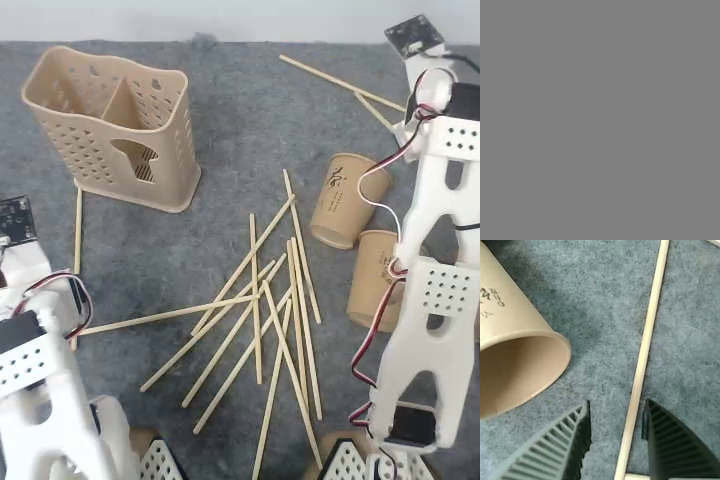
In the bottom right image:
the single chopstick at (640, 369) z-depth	15 centimeters
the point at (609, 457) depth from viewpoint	15 centimeters
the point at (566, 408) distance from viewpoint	15 centimeters
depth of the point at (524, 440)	16 centimeters
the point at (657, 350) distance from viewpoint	15 centimeters
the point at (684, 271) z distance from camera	16 centimeters
